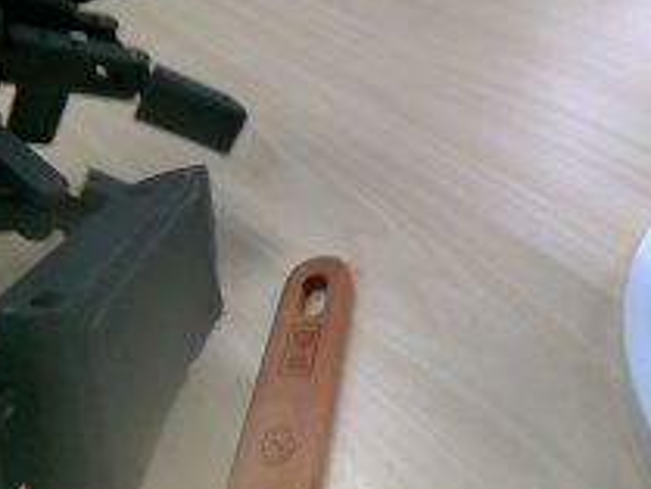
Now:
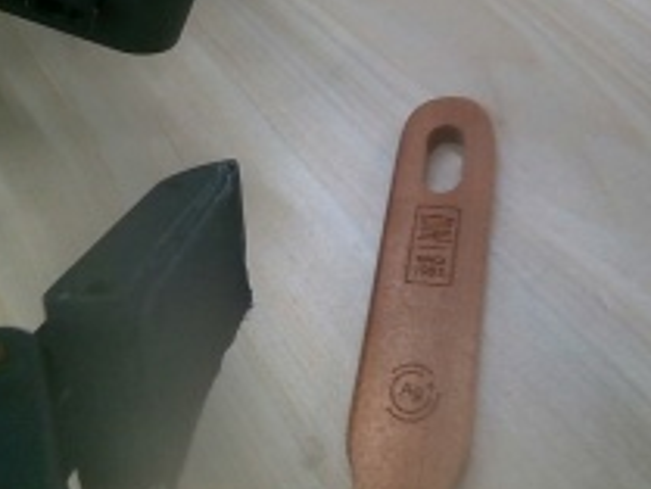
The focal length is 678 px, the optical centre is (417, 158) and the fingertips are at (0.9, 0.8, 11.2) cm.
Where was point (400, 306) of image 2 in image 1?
[273, 390]
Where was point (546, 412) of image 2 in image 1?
[376, 461]
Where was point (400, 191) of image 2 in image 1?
[281, 317]
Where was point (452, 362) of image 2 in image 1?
[306, 424]
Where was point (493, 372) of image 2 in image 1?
[339, 436]
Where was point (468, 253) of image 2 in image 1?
[324, 355]
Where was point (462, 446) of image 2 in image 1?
[310, 479]
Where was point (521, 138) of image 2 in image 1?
[373, 283]
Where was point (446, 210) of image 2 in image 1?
[311, 327]
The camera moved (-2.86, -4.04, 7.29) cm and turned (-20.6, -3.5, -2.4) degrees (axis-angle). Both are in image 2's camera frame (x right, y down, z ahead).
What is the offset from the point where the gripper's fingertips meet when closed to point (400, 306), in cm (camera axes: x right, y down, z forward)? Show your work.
Match in image 1: (273, 390)
Lens distortion: small
Without the rotation = (273, 390) rotated by (20.6, 3.5, 2.4) degrees = (318, 132)
Disparity in y = 132 - 306 = -174 px
Pixels from centre = 132 - 158 = -26 px
Depth = (focal length × move down - pixels from centre × move ahead) / disparity = (678 × (-4.04) - (-26) × 7.29) / (-174) = (-2739.12 - (-189.54)) / (-174) = -2549.58 / (-174) = 14.7 cm
Right of the camera = (x - centre x) × depth / focal length = (400 - 417) × 14.7 / 678 = -0.4 cm
Down from the camera = (y - centre y) × depth / focal length = (306 - 158) × 14.7 / 678 = 3.2 cm
From the fingertips = (right, down, depth) - fingertips = (-0.4, 3.2, 14.7) - (0.9, 0.8, 11.2) = (-1.3, 2.4, 3.5) cm
Between the fingers? no
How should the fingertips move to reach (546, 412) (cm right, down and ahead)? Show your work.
Match in image 1: (376, 461)
Lens distortion: small
Without the rotation = (376, 461) rotated by (20.6, 3.5, 2.4) degrees = (413, 198)
Disparity in y = 198 - 412 = -214 px
Pixels from centre = 198 - 158 = 40 px
Depth = (focal length × move down - pixels from centre × move ahead) / disparity = (678 × (-4.04) - 40 × 7.29) / (-214) = (-2739.12 - 291.6) / (-214) = -3030.72 / (-214) = 14.2 cm
Right of the camera = (x - centre x) × depth / focal length = (546 - 417) × 14.2 / 678 = 2.7 cm
Down from the camera = (y - centre y) × depth / focal length = (412 - 158) × 14.2 / 678 = 5.3 cm
From the fingertips = (right, down, depth) - fingertips = (2.7, 5.3, 14.2) - (0.9, 0.8, 11.2) = (1.8, 4.5, 3.0) cm
Between the fingers? no
